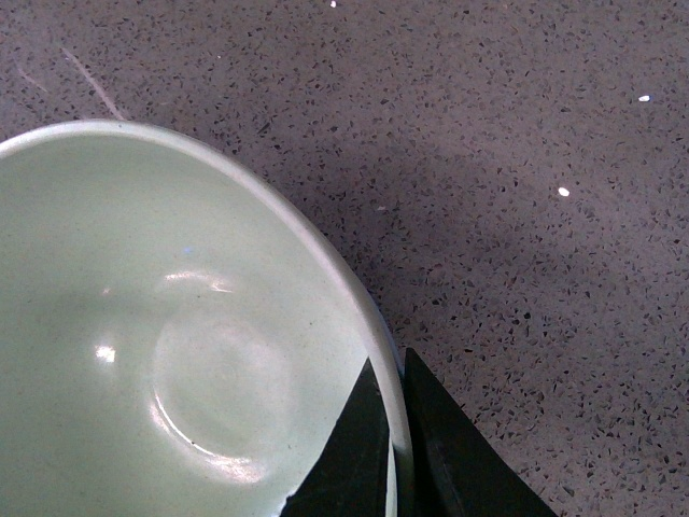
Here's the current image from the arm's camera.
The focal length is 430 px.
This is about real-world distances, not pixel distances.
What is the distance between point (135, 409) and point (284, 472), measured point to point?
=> Just about 55 millimeters.
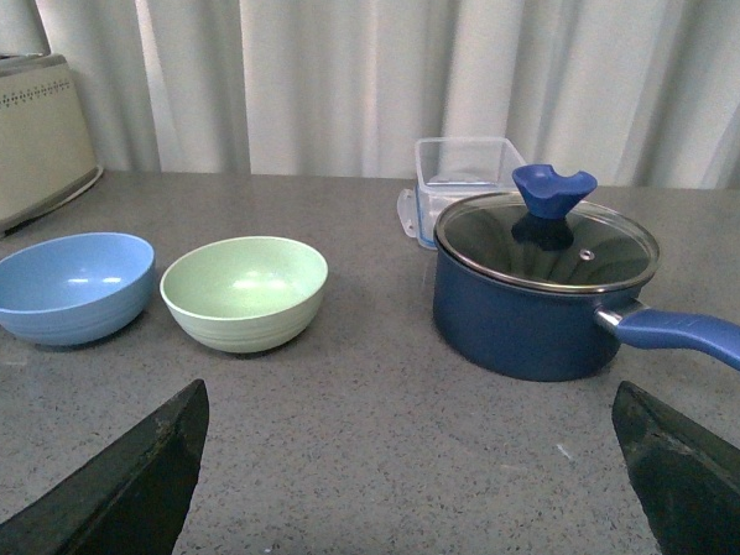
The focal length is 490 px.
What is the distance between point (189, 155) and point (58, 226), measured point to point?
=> Just about 240 millimeters.
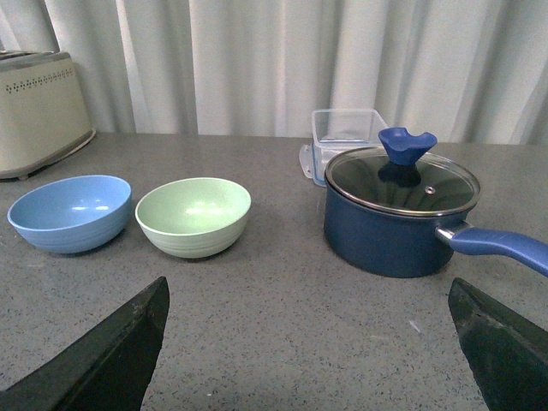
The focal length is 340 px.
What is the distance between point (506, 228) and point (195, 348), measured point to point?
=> Just about 431 millimeters.
